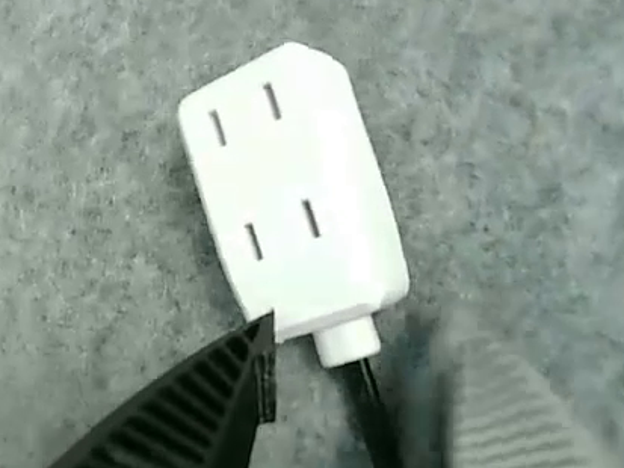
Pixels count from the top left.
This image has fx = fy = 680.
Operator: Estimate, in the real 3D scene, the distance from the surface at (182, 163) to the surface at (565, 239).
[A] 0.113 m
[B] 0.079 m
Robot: [B]
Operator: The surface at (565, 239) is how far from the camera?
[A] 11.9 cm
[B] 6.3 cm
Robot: [A]
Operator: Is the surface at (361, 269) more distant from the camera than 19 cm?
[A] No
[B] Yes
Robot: [A]
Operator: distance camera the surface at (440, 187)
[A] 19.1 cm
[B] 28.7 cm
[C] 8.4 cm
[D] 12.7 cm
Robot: [D]
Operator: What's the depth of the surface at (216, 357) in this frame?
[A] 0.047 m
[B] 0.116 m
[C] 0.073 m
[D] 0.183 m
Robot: [B]
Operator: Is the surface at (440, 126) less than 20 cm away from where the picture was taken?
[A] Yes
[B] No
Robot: [A]
